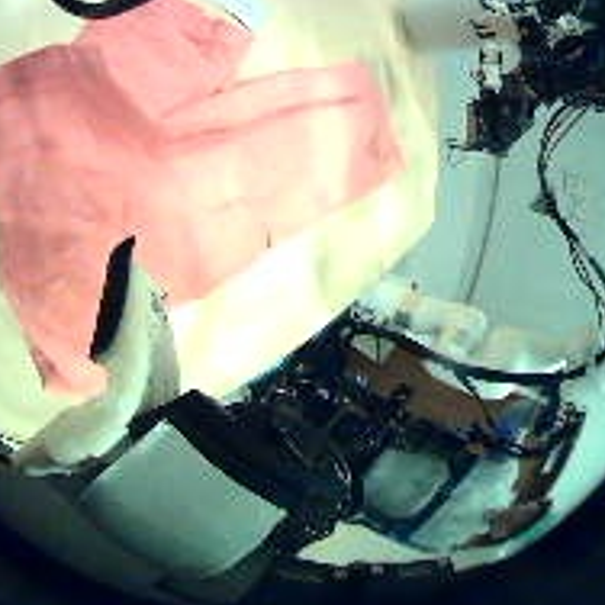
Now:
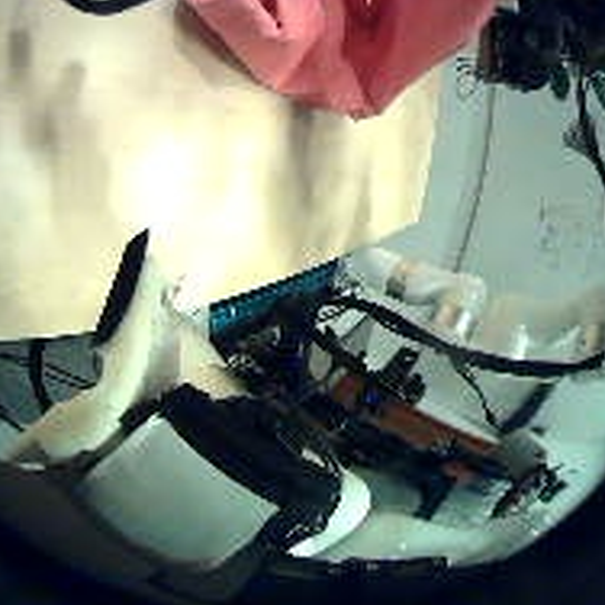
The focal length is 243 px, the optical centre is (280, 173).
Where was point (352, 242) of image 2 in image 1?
[356, 292]
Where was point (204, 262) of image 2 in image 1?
[224, 371]
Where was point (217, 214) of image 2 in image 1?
[220, 347]
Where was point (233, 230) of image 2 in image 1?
[237, 348]
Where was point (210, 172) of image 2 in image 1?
[204, 331]
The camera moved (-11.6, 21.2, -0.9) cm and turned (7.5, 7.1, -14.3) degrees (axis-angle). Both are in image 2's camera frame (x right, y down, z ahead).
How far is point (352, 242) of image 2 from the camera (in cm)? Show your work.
Match in image 1: (356, 292)
Lens distortion: too large to triangulate
Depth ≈ 48.0 cm
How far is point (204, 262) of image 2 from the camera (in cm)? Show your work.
Match in image 1: (224, 371)
Lens distortion: too large to triangulate
Depth ≈ 26.1 cm
